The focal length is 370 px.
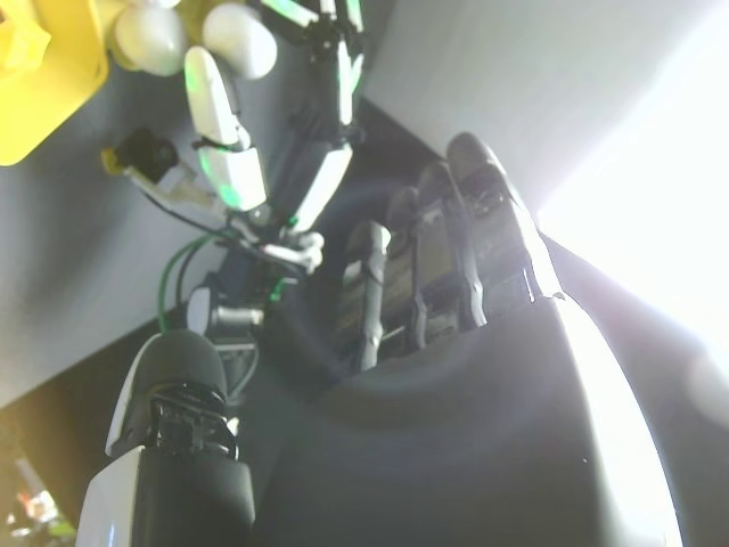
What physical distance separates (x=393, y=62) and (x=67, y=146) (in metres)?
0.324

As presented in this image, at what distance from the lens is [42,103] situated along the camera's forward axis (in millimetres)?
200

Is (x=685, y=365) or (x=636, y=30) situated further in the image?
(x=685, y=365)

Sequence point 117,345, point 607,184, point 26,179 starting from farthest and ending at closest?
point 117,345 > point 607,184 > point 26,179

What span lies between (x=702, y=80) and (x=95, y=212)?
1.677ft

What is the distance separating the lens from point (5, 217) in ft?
0.896

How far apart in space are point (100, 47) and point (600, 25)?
0.353 metres

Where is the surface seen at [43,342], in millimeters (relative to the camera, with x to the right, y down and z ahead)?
(-393, 58, 418)

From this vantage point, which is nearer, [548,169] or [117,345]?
[548,169]

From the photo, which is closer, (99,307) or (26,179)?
(26,179)

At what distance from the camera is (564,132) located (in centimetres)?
36.3

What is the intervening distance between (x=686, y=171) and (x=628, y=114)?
7.1 centimetres

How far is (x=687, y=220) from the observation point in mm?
346

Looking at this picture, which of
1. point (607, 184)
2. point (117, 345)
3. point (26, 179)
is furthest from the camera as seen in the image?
point (117, 345)

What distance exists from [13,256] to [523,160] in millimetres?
480

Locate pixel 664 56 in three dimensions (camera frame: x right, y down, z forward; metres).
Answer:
(0.213, -0.182, 0.284)

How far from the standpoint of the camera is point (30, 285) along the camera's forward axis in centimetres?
34.1

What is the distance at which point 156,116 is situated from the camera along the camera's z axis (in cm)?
30.0

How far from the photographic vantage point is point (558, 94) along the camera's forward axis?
34.5cm

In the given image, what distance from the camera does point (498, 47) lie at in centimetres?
35.1

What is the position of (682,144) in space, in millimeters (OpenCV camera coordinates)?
(246, -124, 311)

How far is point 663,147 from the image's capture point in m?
0.321

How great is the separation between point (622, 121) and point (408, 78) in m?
0.228
